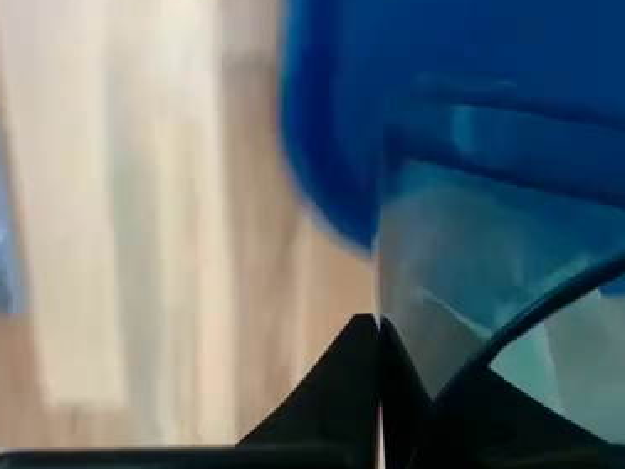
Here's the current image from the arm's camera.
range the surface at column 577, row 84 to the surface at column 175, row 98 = 0.172 meters
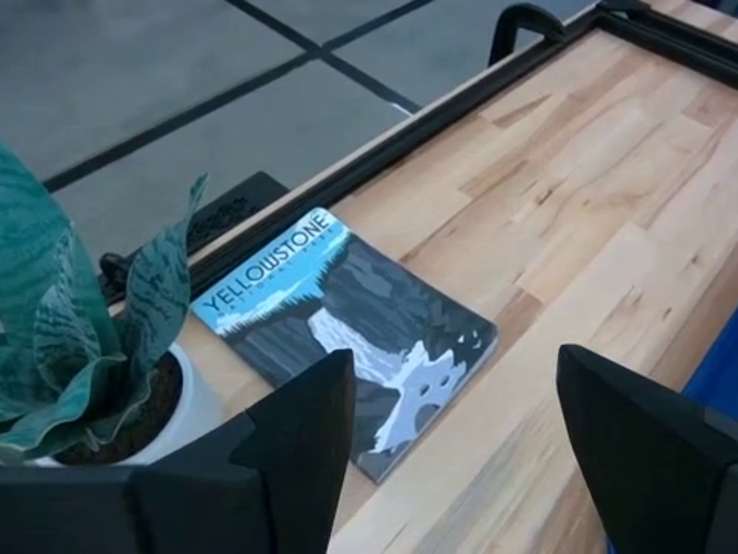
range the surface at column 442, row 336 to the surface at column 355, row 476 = 0.128 meters
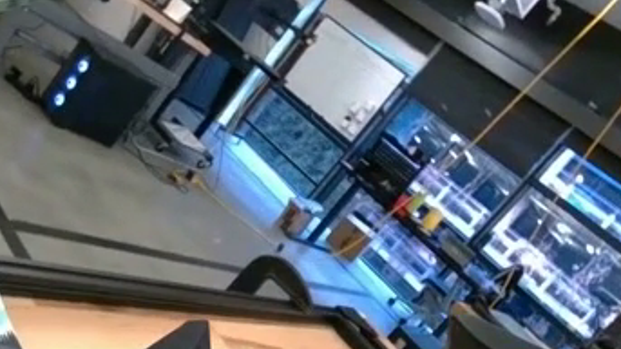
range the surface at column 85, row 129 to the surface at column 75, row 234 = 1.232 meters
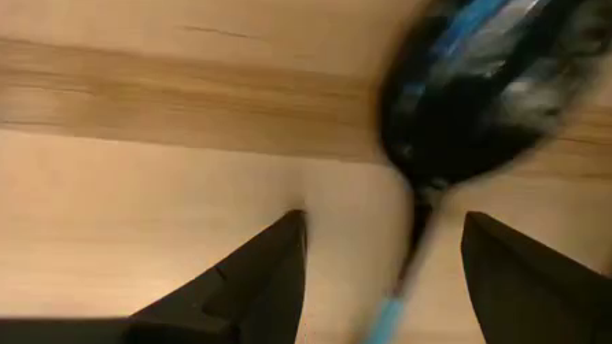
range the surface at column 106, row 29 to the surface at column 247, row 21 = 0.028 meters
